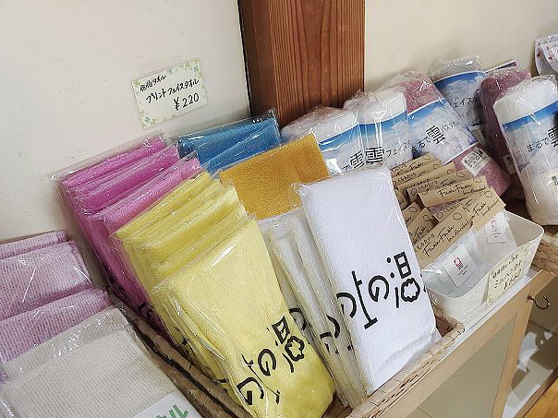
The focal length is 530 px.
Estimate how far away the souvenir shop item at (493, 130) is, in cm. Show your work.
Edge pixels: (525, 70), (512, 181)
Physical size ≈ 18.9 cm
Size in the image = sqrt((525 - 512)^2 + (181 - 70)^2) = 112 px
Depth = focal length * physical size / size in the image = 530 * 18.9 / 112 = 89.4 cm
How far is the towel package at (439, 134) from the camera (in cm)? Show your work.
Edge pixels: (401, 74), (499, 196)
Physical size ≈ 24.3 cm
Size in the image = sqrt((499 - 401)^2 + (196 - 74)^2) = 156 px
Depth = focal length * physical size / size in the image = 530 * 24.3 / 156 = 82.6 cm
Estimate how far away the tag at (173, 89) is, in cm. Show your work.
Edge pixels: (136, 105), (204, 81)
Physical size ≈ 8.3 cm
Size in the image = sqrt((204 - 136)^2 + (105 - 81)^2) = 72 px
Depth = focal length * physical size / size in the image = 530 * 8.3 / 72 = 61.1 cm
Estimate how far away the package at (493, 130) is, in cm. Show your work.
Edge pixels: (520, 67), (506, 173)
Physical size ≈ 18.0 cm
Size in the image = sqrt((520 - 506)^2 + (173 - 67)^2) = 107 px
Depth = focal length * physical size / size in the image = 530 * 18.0 / 107 = 89.2 cm
